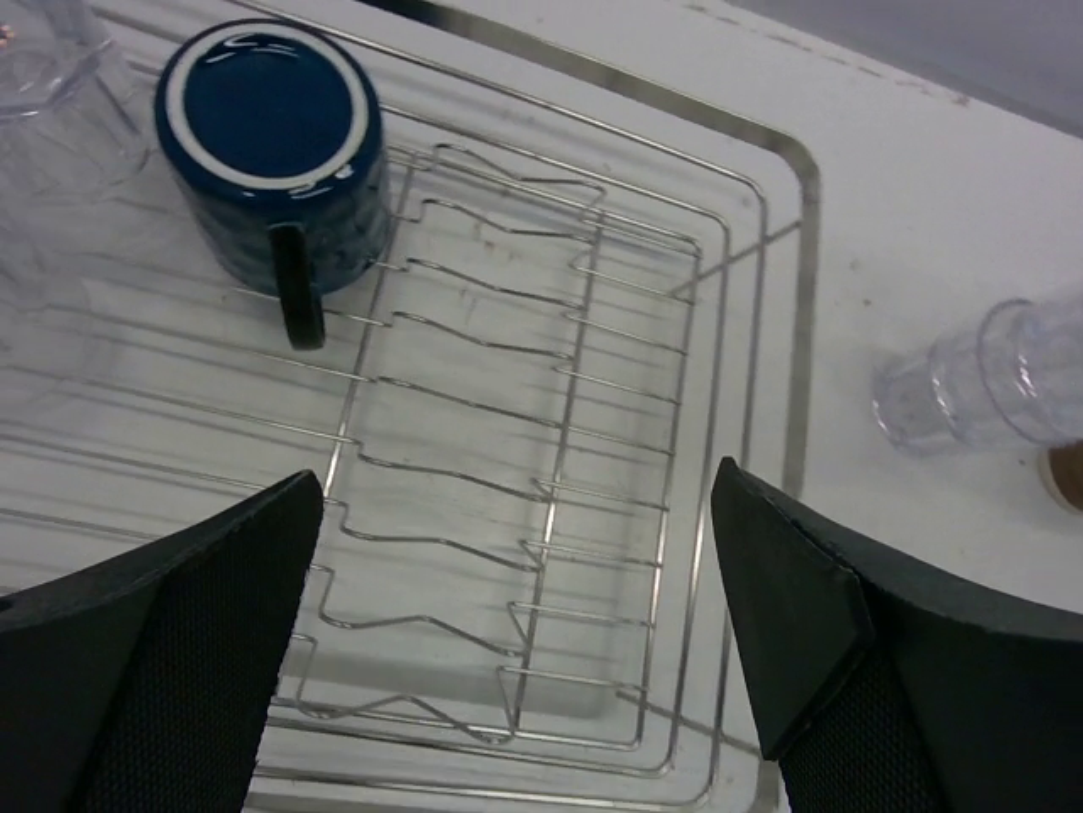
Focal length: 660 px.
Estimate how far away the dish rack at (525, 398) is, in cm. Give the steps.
Actual size ≈ 40.0 cm
Edges: (59, 388), (804, 433)
Size in pixels = sqrt((804 - 59)^2 + (433 - 388)^2) = 746 px
Depth = focal length * actual size / size in pixels = 660 * 40.0 / 746 = 35.4 cm
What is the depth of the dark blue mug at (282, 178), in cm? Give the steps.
Actual size ≈ 8.1 cm
Edges: (197, 220), (381, 131)
Size in pixels = sqrt((381 - 197)^2 + (220 - 131)^2) = 204 px
Depth = focal length * actual size / size in pixels = 660 * 8.1 / 204 = 26.2 cm
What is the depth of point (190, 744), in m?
0.099
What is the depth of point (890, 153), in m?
0.486
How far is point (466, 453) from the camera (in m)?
0.349
